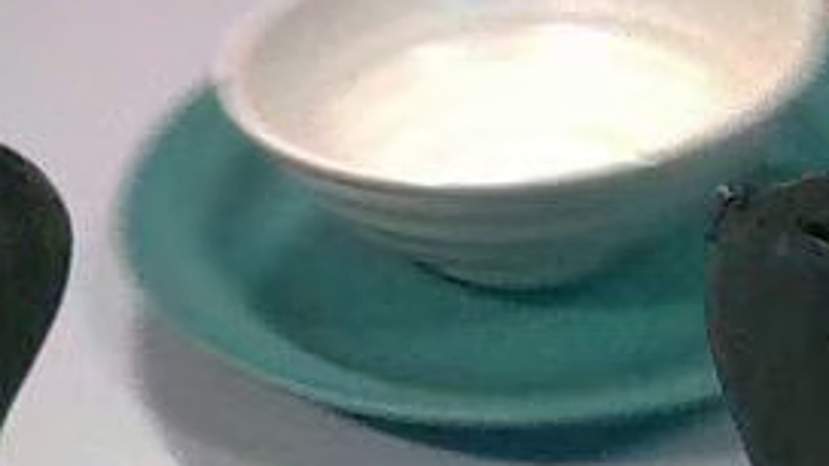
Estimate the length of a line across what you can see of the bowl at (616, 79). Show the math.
Actual span: about 13.8 cm
Edges: (279, 164), (826, 27)
Span in the image = sqrt((826 - 279)^2 + (164 - 27)^2) = 564 px
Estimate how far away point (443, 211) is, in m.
0.278
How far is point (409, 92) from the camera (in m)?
0.381
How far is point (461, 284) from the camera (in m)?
0.337
